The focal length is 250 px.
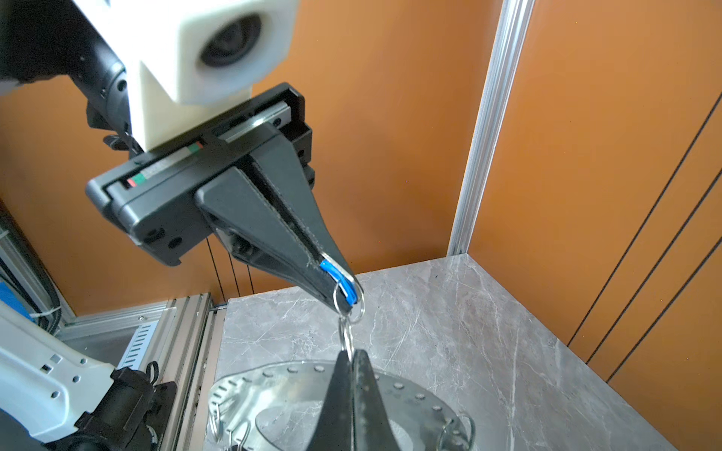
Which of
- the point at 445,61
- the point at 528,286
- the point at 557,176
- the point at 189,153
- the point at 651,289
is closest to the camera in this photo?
the point at 189,153

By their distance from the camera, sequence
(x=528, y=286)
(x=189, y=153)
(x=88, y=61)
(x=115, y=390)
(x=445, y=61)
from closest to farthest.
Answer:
(x=189, y=153) → (x=88, y=61) → (x=115, y=390) → (x=445, y=61) → (x=528, y=286)

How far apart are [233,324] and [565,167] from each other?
75.6 centimetres

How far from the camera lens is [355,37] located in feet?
1.596

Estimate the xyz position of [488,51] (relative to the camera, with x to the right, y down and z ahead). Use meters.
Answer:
(0.308, -0.353, 0.572)

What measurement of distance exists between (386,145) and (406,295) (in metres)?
0.355

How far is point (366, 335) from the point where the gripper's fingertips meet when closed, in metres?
0.492

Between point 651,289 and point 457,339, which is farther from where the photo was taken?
point 457,339

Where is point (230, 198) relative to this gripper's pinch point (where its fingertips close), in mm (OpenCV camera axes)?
(-49, -58, 10)

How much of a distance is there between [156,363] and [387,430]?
1.873 feet

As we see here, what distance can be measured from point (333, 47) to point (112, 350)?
715 mm

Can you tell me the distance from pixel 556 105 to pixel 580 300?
365 millimetres

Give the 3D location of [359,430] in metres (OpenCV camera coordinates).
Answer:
(0.002, 0.048, 0.061)

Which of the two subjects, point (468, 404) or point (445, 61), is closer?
point (468, 404)

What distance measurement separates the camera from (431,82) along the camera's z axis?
566mm

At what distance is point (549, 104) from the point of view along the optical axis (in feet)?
1.688

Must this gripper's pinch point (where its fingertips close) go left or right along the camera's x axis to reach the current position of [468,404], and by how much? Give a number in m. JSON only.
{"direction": "right", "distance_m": 0.201}

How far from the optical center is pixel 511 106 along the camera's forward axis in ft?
1.951

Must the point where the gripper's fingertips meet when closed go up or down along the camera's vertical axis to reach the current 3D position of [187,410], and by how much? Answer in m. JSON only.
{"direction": "down", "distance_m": 0.258}

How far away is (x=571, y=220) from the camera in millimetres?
500

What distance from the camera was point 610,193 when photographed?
1.432 ft

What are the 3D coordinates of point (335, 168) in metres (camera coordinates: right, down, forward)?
(-0.038, -0.108, 0.591)

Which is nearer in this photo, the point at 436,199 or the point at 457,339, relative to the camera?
the point at 457,339

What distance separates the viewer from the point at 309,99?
0.512 metres

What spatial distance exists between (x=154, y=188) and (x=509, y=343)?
656 millimetres

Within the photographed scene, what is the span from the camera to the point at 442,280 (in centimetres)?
69.5

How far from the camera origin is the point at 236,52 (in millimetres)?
64
